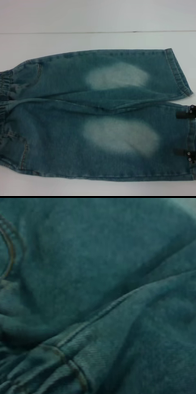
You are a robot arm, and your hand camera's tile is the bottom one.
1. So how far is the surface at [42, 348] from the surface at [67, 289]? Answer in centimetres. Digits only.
5.8
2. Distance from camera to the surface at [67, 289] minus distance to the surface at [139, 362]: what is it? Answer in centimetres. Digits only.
3.9
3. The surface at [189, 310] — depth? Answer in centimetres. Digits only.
28.9
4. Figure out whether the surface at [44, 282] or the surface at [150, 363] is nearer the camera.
surface at [150, 363]
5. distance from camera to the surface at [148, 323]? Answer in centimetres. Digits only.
27.1
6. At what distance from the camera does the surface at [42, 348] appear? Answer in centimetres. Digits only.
24.2
